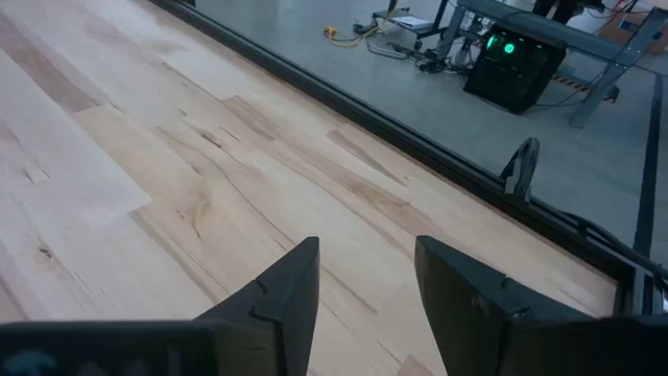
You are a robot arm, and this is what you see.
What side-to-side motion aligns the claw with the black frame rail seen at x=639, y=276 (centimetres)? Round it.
right 24 cm
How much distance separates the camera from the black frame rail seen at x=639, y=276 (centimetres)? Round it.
approx. 27 cm
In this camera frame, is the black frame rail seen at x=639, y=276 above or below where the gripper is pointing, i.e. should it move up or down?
down
